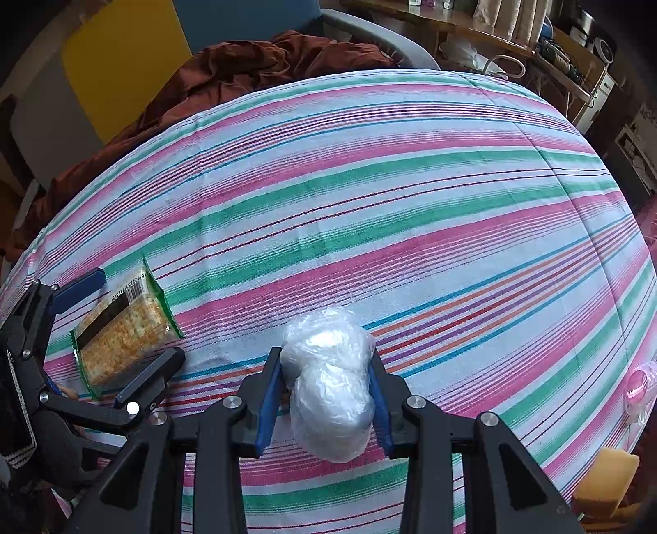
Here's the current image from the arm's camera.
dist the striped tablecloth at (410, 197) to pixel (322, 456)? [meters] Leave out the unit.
0.155
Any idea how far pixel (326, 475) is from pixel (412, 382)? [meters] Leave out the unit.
0.068
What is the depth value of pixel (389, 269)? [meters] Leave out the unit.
0.139
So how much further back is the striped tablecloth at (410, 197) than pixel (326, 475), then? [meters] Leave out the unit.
0.047
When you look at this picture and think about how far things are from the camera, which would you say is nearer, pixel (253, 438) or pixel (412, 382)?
pixel (253, 438)
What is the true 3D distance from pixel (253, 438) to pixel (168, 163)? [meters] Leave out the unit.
0.238
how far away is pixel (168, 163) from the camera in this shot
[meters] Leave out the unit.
0.185
